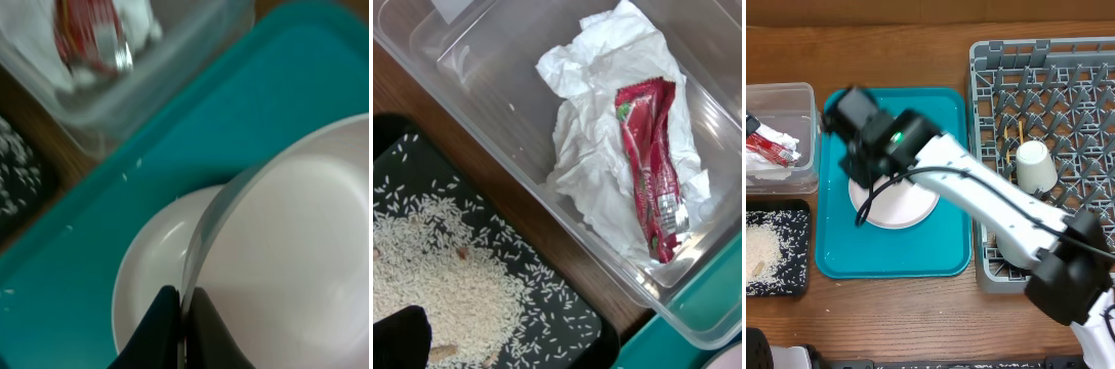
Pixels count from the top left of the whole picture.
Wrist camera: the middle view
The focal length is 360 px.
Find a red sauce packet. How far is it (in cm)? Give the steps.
Pixel: (651, 166)
Edge pixels: (644, 82), (653, 257)
Span in the image = √((653 − 644)² + (257 − 82)²) = 175 px
Actual span ≈ 13.3 cm
Depth = focal length × actual span ÷ span in the image = 360 × 13.3 ÷ 175 = 27.4 cm
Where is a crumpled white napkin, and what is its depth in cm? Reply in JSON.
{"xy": [592, 166], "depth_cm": 27.0}
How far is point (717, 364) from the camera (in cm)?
32.5
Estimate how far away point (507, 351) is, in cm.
31.5
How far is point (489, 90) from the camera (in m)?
0.312
